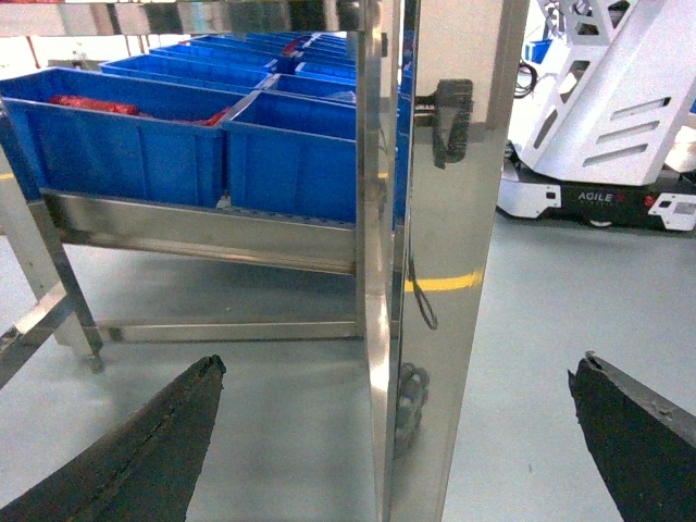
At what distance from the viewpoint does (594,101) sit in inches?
47.00

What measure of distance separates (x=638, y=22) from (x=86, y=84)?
1.391 m

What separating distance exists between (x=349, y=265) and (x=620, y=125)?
0.914 m

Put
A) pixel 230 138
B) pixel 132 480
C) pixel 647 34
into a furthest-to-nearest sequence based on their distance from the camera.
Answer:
pixel 647 34, pixel 230 138, pixel 132 480

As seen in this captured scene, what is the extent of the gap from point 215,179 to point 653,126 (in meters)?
1.199

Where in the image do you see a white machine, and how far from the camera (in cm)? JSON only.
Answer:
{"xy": [609, 109], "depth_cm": 119.4}

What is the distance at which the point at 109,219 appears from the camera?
0.828m

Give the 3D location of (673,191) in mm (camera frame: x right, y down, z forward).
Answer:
(962, -238, 1303)

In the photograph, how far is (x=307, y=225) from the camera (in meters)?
0.843

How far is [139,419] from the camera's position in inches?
3.13

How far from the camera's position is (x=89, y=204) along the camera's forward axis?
0.811m

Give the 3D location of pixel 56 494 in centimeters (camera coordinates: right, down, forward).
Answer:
(-4.4, 3.3, 6.4)

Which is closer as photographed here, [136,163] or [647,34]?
[136,163]

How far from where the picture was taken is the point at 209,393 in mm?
97

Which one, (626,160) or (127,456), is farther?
(626,160)

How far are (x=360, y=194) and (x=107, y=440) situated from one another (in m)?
0.693

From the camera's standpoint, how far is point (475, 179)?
0.576ft

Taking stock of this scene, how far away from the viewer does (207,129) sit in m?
0.787
